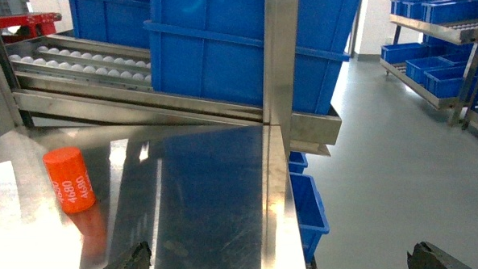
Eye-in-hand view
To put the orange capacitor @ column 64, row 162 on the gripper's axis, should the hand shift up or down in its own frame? down
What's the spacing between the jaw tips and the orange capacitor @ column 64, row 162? around 405 mm
